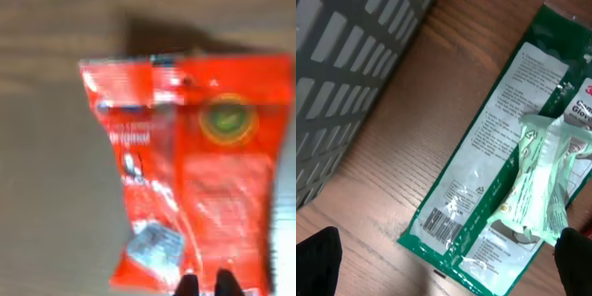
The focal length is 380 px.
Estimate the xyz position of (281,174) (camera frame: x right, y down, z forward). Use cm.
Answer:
(8.1, 1.6, 22.2)

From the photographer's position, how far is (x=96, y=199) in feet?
0.929

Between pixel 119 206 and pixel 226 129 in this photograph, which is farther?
pixel 119 206

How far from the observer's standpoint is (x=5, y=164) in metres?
0.309

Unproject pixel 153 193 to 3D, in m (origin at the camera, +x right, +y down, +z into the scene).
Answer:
(0.004, 0.026, 0.218)

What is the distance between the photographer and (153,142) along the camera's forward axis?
0.679 feet

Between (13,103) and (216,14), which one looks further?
(13,103)

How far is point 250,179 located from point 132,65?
8.8 centimetres

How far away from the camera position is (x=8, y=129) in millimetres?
297

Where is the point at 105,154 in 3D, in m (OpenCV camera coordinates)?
(-0.028, 0.005, 0.270)

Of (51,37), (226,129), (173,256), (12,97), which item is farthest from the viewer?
(12,97)

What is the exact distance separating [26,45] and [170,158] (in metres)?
0.136

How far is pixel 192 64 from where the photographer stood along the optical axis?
206 mm

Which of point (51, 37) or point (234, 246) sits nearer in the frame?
point (234, 246)

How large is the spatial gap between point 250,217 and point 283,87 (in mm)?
74

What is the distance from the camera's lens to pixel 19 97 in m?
0.285

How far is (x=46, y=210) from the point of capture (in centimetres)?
30.5

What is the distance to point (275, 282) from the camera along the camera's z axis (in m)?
0.243

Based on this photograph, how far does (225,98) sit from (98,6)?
100mm

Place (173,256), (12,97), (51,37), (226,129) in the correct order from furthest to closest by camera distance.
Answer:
(12,97) > (51,37) > (173,256) > (226,129)

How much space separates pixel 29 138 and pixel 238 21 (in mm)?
171

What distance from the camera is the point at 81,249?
0.992 feet

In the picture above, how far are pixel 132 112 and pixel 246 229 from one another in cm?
9.1
